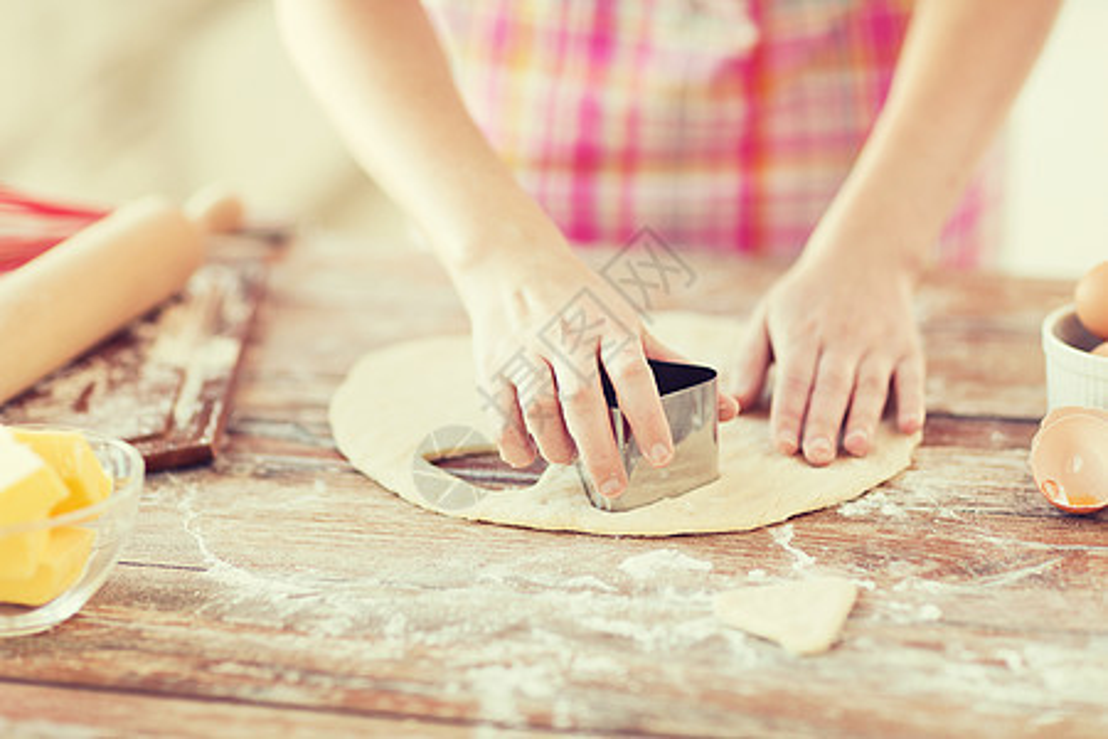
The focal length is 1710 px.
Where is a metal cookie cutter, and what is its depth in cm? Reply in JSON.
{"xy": [685, 439], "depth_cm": 79.3}
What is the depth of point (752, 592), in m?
0.727
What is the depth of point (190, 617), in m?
0.715
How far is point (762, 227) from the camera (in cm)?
111.7
